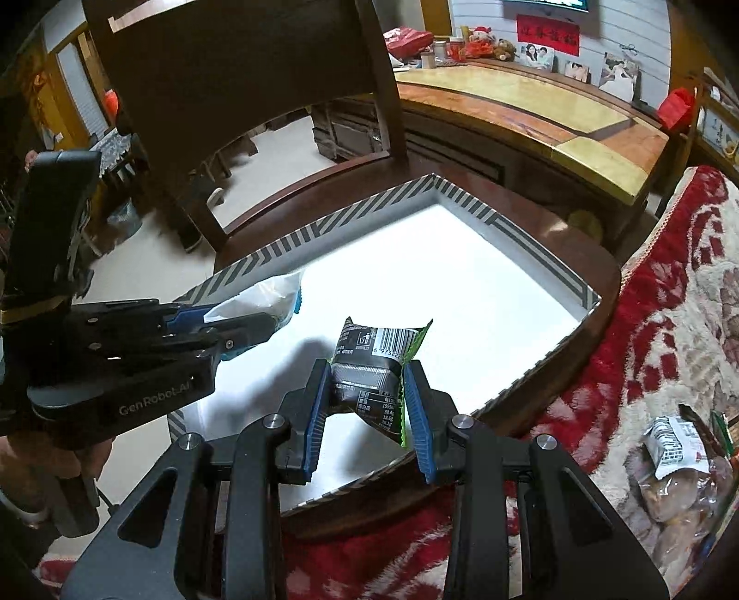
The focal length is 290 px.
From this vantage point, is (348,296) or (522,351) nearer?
(522,351)

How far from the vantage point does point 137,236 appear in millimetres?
1408

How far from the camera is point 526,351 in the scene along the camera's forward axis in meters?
0.187

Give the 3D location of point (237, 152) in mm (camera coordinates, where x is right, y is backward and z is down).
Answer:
(-976, -1769, -1129)

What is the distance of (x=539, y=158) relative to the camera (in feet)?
1.306

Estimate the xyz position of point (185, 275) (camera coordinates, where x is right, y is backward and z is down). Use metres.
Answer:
(-0.773, -1.037, -0.115)

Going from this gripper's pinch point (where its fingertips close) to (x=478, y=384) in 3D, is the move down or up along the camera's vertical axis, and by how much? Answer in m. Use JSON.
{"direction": "down", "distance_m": 0.021}

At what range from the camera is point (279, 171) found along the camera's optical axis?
1423 mm

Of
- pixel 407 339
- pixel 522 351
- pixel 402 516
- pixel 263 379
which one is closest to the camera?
pixel 407 339

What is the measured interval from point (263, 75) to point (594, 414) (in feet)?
1.623

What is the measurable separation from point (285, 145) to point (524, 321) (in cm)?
195.3

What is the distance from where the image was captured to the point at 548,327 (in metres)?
0.194

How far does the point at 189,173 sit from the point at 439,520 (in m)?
0.439

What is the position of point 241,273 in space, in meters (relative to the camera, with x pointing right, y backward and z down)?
(-0.126, -0.266, -0.029)

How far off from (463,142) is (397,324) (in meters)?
0.549

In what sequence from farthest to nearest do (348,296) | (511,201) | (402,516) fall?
(511,201), (348,296), (402,516)

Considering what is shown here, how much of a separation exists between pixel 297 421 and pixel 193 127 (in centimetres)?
35.8

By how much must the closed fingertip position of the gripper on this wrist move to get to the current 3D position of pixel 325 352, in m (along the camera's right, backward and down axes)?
(-0.034, -0.092, 0.004)

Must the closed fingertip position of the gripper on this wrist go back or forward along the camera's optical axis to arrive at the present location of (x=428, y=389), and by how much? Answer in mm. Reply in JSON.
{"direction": "back", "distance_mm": 33}

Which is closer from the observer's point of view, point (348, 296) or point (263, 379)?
point (263, 379)

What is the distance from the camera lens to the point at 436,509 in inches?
6.03

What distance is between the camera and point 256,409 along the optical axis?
0.652 feet

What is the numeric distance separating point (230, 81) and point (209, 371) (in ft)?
1.133

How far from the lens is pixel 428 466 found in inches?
2.64

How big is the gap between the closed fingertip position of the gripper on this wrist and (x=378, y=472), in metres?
0.054

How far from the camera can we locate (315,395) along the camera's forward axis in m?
0.092

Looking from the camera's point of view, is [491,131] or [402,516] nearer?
[402,516]
